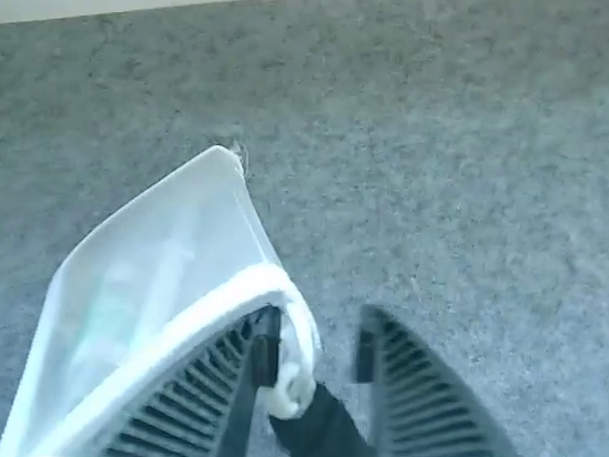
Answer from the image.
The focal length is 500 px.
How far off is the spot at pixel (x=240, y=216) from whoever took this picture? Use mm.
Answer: 299 mm
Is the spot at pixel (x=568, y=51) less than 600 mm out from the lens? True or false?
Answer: true
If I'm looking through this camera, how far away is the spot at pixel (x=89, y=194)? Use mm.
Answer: 332 mm
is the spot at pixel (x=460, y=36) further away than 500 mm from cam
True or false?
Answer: false
